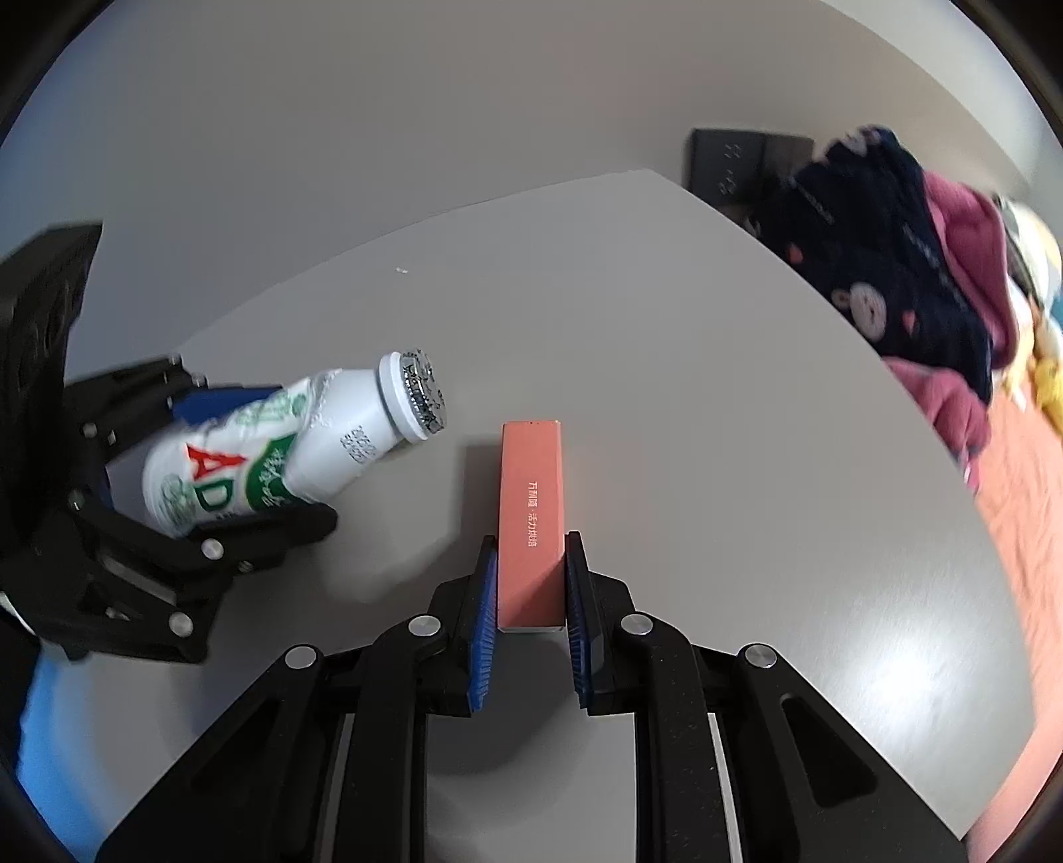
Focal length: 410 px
> Give the 3D distance separating the slim salmon-pink box seen at <533, 492> and the bottle seen at <297, 445>.
1: 14 cm 2: 8 cm
2
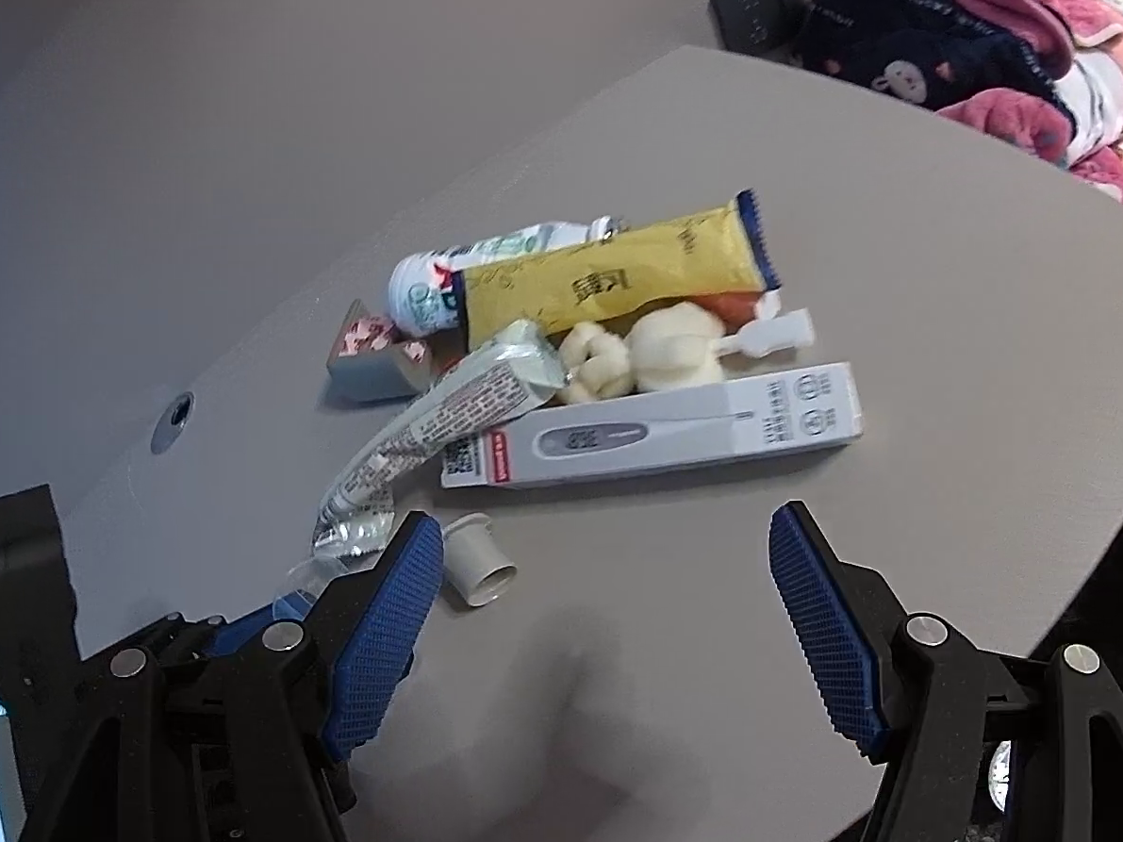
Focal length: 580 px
> Give the 3D distance separating the long white box seen at <791, 410> and the yellow packet seen at <701, 253>.
1: 13 cm 2: 22 cm 3: 8 cm 4: 36 cm
3
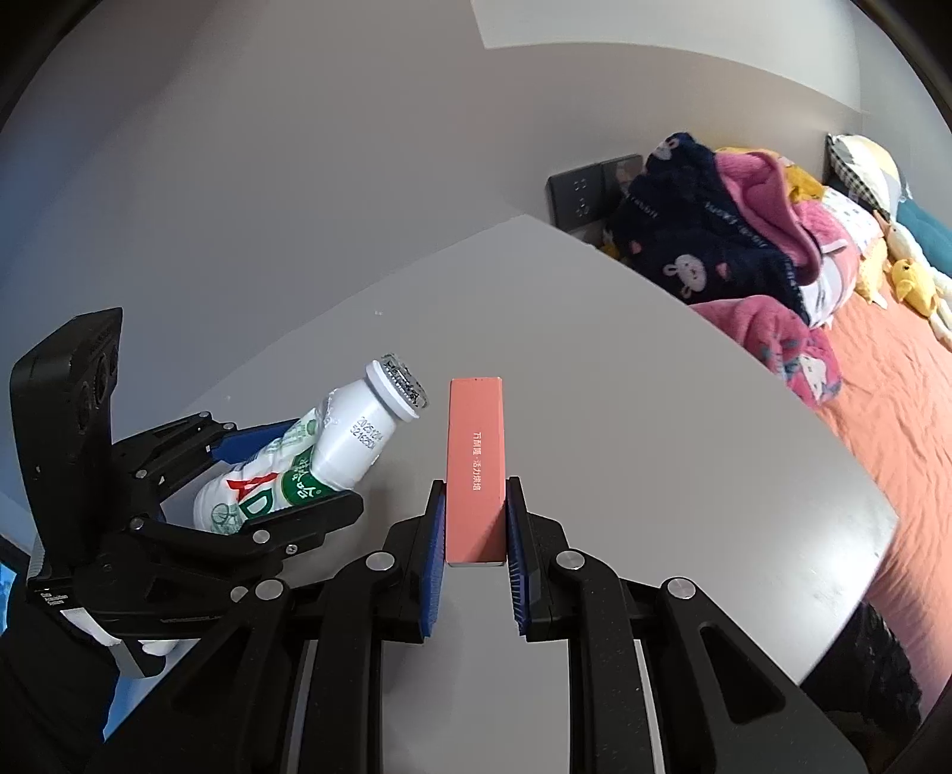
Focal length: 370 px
> Give the 3D distance separating the slim salmon-pink box seen at <477, 442> and the bottle seen at <325, 452>.
1: 11 cm 2: 7 cm 3: 17 cm 4: 27 cm
2
